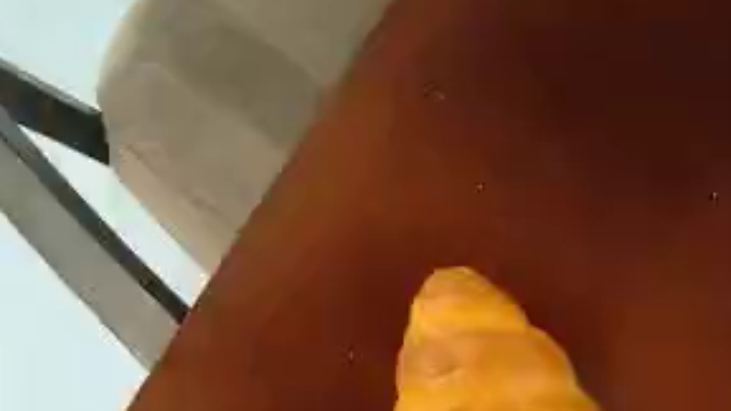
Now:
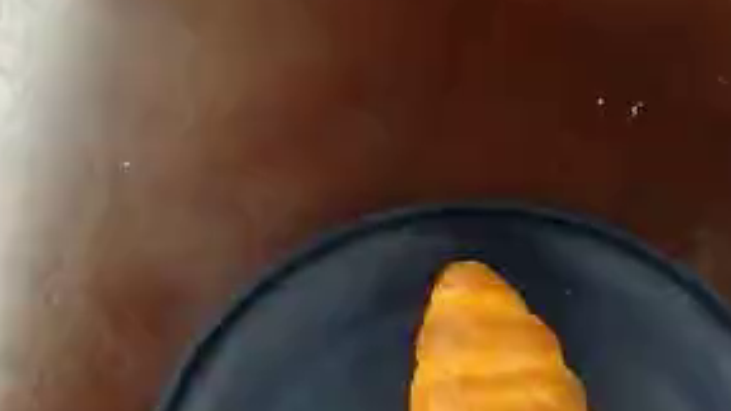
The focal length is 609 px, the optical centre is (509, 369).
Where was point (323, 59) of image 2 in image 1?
out of view
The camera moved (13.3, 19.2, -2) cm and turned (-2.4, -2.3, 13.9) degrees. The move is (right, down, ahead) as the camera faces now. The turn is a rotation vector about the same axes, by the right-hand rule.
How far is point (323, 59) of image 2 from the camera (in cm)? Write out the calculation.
Same point in image 1: out of view, so can't triangulate
Depth by eye ≈ 22.0 cm
